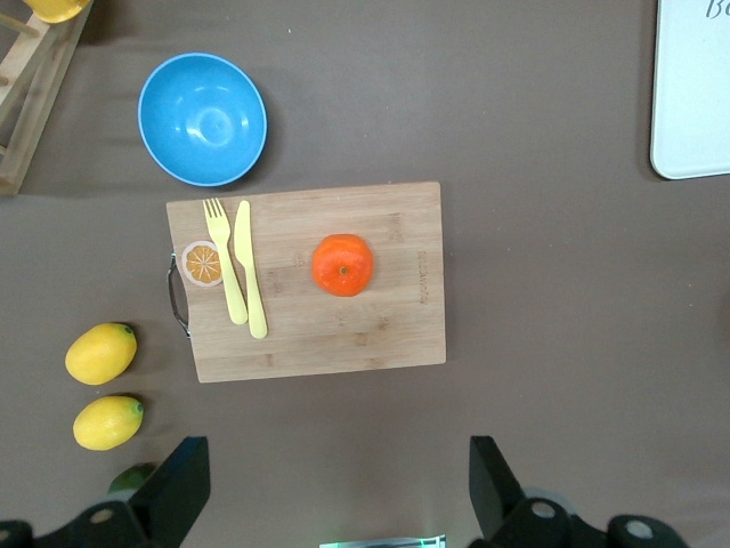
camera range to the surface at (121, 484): 23.4in
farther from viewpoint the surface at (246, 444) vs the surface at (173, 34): the surface at (246, 444)
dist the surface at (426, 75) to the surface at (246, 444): 21.3in
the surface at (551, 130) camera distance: 21.1in
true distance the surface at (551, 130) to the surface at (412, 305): 10.8in
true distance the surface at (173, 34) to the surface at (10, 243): 12.9in
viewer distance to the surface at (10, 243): 21.4in
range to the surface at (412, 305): 22.4in
